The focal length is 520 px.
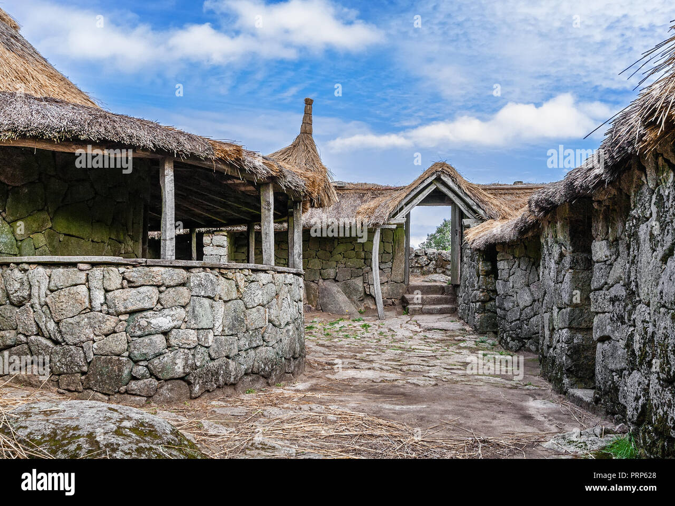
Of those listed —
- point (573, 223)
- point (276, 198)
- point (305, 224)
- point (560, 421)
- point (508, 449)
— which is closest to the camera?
point (508, 449)

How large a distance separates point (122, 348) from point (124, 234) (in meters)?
3.07

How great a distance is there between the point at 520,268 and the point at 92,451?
7805mm

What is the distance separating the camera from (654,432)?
3.26 metres

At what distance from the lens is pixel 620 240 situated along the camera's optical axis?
15.0 ft

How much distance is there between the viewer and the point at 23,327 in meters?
4.72

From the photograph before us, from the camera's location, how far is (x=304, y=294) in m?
13.7

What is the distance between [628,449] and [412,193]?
941 cm

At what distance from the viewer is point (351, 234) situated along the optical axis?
13.8 meters

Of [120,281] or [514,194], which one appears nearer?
[120,281]

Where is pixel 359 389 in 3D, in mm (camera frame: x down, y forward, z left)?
(1526, 5816, -243)

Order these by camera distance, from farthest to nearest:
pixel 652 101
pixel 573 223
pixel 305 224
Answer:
pixel 305 224
pixel 573 223
pixel 652 101

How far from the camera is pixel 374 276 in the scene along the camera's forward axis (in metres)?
12.9

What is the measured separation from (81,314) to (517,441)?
3803mm

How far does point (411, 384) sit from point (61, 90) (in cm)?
582

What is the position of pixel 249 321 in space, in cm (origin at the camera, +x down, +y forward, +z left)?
(74, 567, 96)

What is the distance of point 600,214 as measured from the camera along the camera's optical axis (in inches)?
194

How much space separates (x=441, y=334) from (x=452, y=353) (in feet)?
6.63

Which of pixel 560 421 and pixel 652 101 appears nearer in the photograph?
pixel 652 101

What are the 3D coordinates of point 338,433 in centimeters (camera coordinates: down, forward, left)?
(141, 405, 0)

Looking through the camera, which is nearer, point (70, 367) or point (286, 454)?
point (286, 454)

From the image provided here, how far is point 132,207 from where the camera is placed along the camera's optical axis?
7484mm

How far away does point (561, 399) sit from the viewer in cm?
530
